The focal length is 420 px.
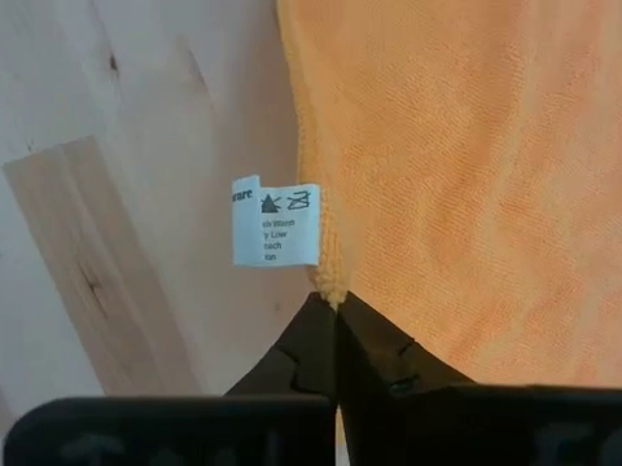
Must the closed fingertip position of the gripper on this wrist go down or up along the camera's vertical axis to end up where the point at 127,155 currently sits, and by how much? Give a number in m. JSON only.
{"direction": "up", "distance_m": 0.052}

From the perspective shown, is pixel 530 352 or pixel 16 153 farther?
pixel 530 352

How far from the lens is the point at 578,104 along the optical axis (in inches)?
9.05

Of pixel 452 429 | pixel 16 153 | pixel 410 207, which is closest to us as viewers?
pixel 452 429

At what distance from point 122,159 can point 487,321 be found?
19.3cm

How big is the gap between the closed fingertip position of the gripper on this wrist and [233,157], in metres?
0.102

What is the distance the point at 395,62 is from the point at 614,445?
193mm

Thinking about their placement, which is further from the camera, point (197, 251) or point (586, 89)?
point (586, 89)

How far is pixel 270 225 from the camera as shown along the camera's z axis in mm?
110

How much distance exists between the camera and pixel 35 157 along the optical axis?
0.165 metres

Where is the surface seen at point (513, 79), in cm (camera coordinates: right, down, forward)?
(10.1, -7.7, 21.8)

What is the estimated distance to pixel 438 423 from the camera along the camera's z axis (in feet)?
0.156

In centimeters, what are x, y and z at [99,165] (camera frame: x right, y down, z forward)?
(-8.9, -2.9, 17.2)

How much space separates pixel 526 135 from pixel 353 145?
94mm

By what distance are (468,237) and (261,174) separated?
108mm

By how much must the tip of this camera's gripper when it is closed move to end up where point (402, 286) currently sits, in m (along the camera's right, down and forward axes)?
(0.040, 0.007, 0.097)

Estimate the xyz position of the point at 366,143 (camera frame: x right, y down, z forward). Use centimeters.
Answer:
(2.5, -4.2, 20.0)

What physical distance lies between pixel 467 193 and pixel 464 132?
0.099 feet

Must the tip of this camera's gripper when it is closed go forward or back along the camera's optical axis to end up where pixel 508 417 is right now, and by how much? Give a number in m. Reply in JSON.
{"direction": "back", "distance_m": 0.073}

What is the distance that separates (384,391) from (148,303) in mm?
143

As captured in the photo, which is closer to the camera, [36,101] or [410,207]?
[36,101]

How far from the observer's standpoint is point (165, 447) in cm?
3.5

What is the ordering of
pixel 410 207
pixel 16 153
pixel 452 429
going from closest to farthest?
pixel 452 429, pixel 16 153, pixel 410 207

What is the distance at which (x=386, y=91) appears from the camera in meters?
0.202

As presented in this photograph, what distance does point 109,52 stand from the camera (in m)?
0.171

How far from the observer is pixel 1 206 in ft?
0.531

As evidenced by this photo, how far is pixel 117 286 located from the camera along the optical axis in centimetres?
17.5
